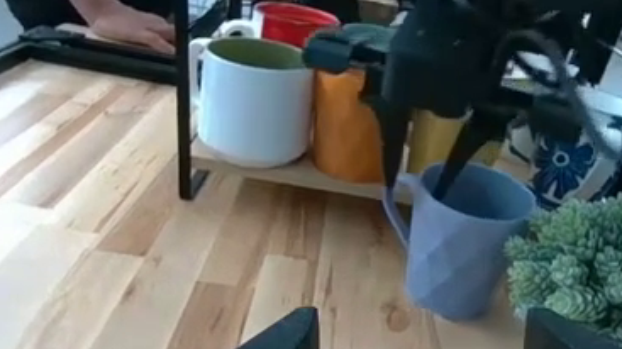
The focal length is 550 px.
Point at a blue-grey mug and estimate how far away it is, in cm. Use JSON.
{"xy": [465, 224], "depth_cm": 38.6}
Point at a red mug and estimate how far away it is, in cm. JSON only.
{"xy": [283, 22], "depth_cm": 54.4}
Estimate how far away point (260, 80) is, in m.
0.44
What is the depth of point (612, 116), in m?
0.47
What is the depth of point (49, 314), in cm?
35.6
